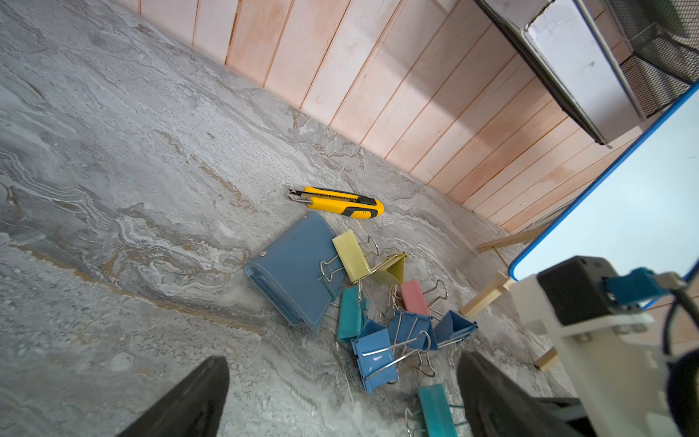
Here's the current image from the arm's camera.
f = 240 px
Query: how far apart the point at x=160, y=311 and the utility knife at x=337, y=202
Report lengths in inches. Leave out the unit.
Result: 8.1
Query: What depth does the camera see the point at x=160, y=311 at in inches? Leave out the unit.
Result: 6.8
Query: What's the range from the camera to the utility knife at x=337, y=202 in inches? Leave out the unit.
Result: 12.5
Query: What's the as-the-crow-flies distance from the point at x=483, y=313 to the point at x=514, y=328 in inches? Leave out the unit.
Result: 3.3
